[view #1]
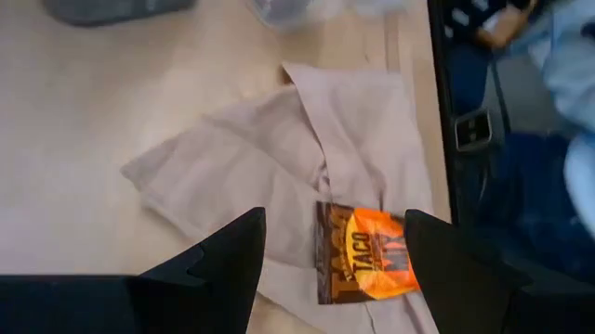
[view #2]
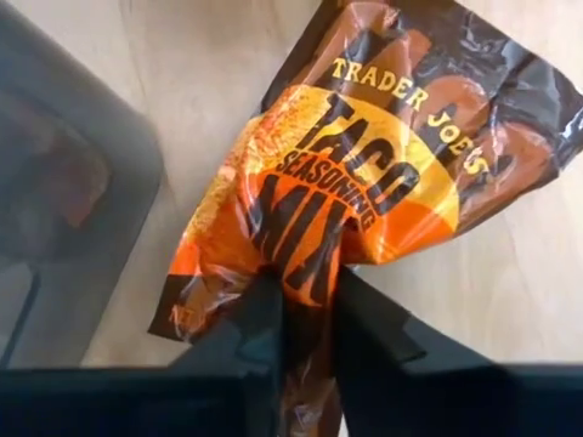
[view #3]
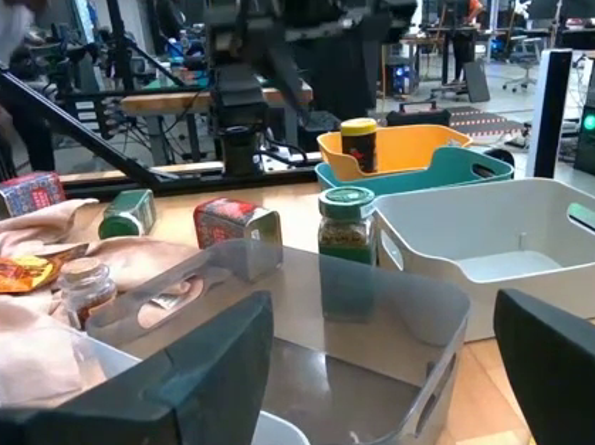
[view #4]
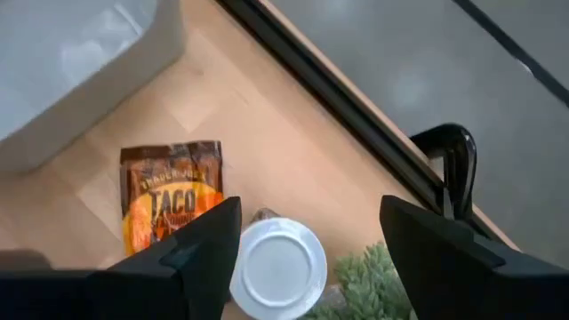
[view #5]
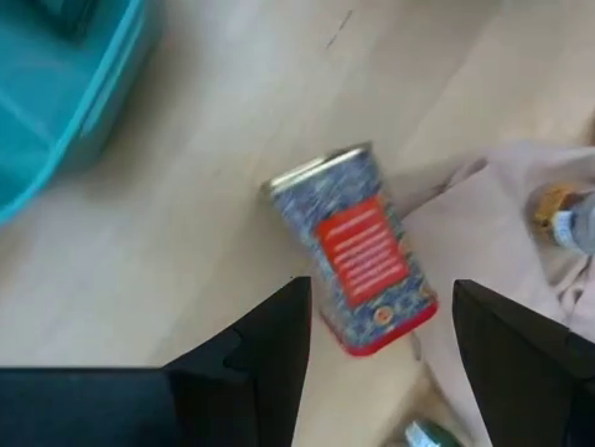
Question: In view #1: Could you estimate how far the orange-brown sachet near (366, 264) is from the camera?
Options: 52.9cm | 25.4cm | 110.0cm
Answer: 25.4cm

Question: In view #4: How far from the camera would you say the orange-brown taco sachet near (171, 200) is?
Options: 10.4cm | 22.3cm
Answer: 22.3cm

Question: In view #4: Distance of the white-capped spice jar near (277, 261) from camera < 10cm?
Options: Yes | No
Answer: No

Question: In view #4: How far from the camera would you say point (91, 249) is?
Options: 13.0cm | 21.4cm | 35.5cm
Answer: 21.4cm

